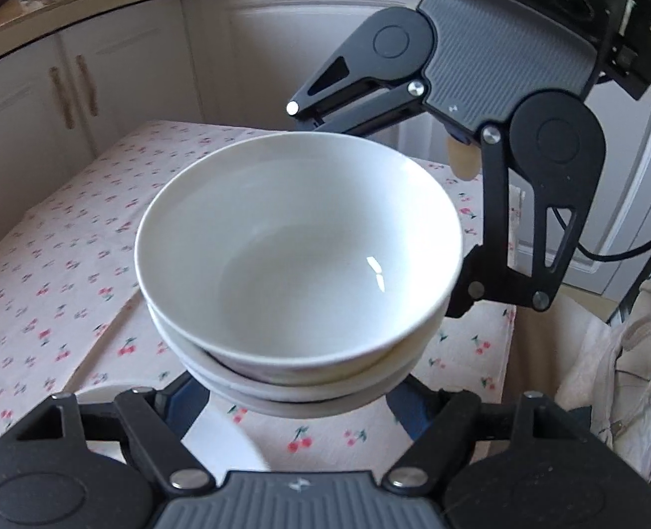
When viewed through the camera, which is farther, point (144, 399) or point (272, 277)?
point (272, 277)

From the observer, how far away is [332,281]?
0.513 feet

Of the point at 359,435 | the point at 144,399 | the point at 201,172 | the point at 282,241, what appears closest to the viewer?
the point at 144,399

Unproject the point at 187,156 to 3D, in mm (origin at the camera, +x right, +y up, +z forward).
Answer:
(-187, 150, 469)

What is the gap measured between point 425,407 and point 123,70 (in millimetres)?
889

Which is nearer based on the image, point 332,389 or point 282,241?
point 332,389

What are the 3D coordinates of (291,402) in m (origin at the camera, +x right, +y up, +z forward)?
(-0.009, -0.037, 0.095)

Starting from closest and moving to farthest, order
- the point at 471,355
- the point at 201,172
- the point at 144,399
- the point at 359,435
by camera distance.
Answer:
the point at 144,399 < the point at 201,172 < the point at 359,435 < the point at 471,355

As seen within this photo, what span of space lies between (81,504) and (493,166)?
0.165 meters

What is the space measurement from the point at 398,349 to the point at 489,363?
17.7 centimetres

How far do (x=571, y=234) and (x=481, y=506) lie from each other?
11.5 cm

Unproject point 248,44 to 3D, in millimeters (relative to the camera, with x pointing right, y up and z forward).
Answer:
(-180, 546, 789)

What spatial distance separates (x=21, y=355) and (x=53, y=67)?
59.6cm

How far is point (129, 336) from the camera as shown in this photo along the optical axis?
264 mm

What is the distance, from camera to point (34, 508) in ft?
0.117

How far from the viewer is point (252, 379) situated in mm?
91

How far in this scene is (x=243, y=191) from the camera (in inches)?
6.09

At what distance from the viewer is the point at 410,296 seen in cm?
13.7

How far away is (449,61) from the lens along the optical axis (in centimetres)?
14.0

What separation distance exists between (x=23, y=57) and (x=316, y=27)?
2.021 ft

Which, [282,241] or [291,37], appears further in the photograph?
[291,37]

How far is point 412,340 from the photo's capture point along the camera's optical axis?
0.099 metres

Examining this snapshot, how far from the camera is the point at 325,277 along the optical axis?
0.517 feet
